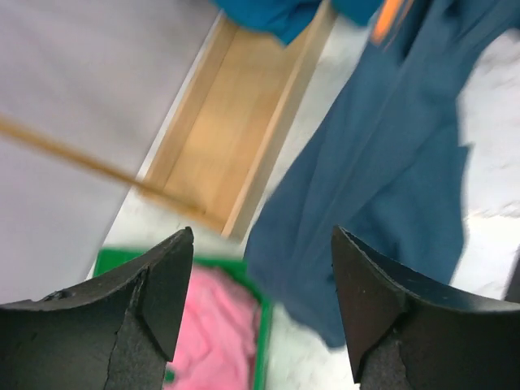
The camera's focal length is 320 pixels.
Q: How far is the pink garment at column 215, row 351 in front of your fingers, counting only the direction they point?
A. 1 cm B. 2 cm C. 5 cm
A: C
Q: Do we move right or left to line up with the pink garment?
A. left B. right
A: A
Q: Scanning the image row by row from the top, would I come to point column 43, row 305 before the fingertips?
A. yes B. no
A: B
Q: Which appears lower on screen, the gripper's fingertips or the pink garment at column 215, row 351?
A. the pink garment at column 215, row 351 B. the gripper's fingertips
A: A
